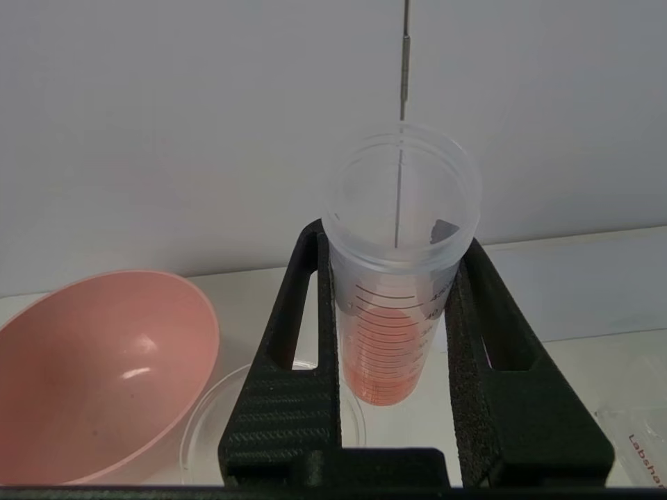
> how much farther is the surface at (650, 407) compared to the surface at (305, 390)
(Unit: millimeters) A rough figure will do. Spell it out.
Two hundred twenty millimetres
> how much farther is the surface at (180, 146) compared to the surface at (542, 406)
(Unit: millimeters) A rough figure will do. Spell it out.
Two hundred sixty-three millimetres
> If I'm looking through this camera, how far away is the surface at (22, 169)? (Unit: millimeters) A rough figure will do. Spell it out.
Three hundred thirty millimetres
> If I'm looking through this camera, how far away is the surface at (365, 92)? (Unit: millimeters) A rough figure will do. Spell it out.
Three hundred eighteen millimetres
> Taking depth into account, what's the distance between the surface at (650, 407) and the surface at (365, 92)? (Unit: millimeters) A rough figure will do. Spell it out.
Two hundred ninety-two millimetres
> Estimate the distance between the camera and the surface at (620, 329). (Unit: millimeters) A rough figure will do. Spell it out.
Three hundred forty-four millimetres
